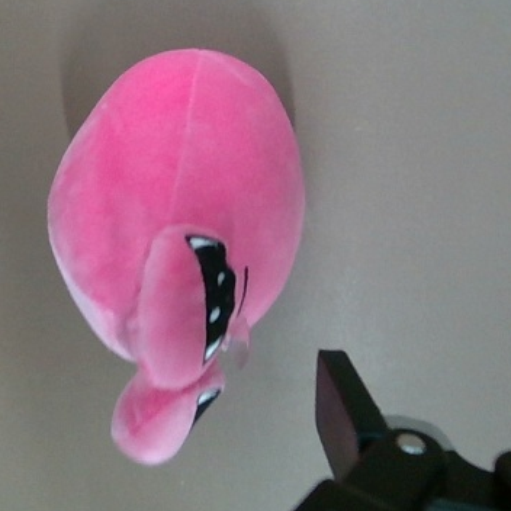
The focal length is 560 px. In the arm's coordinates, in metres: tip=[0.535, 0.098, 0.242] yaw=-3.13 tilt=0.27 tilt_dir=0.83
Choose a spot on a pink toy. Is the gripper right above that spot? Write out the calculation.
Pink toy: at (176, 240)
Where the gripper would land: (185, 299)
Error right in the picture ~ -0.005 m
Error up in the picture ~ 0.019 m
Picture right, in the arm's axes = (cos(yaw), sin(yaw)) = (cos(-3.13), sin(-3.13)) = (-1.000, -0.012)
Picture up, in the arm's axes = (-sin(yaw), cos(yaw)) = (0.012, -1.000)
Move = error right * picture right + error up * picture up = -0.005 * (-1.000, -0.012) + 0.019 * (0.012, -1.000) = (0.005, -0.019) m
New position = tip + move = (0.535, 0.098) + (0.005, -0.019) = (0.540, 0.079) m
Length of the move = sqrt(0.005**2 + (-0.019)**2) = 0.01965 m
Lined up (within 0.02 m)? 0.01965 < 0.02, so yes
